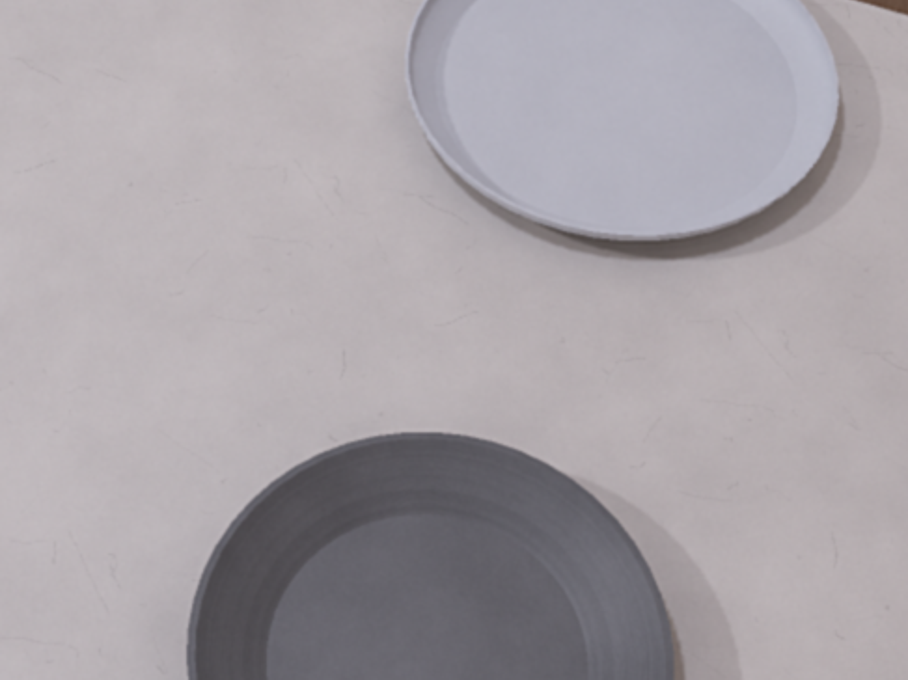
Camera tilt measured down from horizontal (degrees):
56
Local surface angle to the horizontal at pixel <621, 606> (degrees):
34
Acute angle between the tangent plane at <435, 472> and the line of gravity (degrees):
56
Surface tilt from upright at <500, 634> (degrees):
90
